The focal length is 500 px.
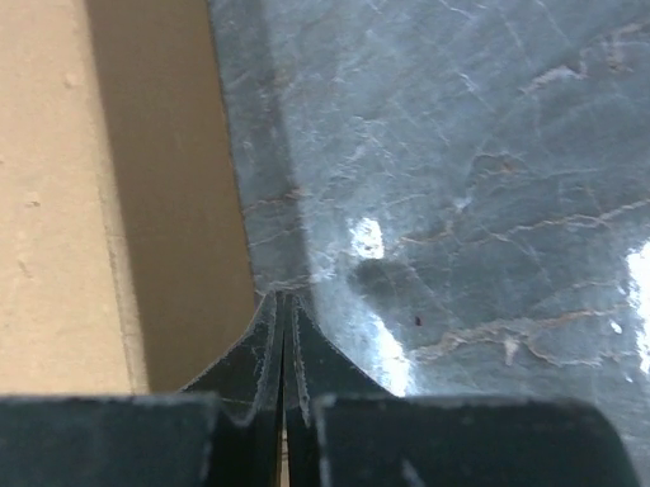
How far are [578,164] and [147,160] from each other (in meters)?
0.13

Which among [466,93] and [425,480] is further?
[466,93]

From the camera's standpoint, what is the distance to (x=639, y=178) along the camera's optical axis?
13.4 centimetres

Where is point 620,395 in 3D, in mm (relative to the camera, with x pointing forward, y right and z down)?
(141, 81, 42)

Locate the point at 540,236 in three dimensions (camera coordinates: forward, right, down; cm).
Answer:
(14.6, 6.2, -0.2)

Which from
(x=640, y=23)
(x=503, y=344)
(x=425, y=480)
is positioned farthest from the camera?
(x=503, y=344)

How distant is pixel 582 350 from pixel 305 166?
104mm

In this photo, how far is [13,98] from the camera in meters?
0.15

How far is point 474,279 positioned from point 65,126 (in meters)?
0.13

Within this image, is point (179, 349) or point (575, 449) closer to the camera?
point (575, 449)

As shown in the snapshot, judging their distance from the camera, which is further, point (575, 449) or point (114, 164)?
point (114, 164)

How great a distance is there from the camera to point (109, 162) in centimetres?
13.9

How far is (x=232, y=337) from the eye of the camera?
0.576ft

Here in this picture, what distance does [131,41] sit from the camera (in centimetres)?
15.2

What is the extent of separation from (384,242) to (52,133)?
0.363ft

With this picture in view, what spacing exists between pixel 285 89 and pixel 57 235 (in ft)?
0.30

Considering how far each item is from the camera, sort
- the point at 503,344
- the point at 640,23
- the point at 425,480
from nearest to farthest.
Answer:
the point at 425,480 < the point at 640,23 < the point at 503,344

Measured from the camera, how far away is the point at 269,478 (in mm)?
53

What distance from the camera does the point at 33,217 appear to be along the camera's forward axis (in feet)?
0.51

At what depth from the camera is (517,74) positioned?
145 mm

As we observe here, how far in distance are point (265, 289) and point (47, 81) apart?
4.03 inches

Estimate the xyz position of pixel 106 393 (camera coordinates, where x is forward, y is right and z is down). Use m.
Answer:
(0.151, -0.068, 0.047)

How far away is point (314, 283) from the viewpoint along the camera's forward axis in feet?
0.59
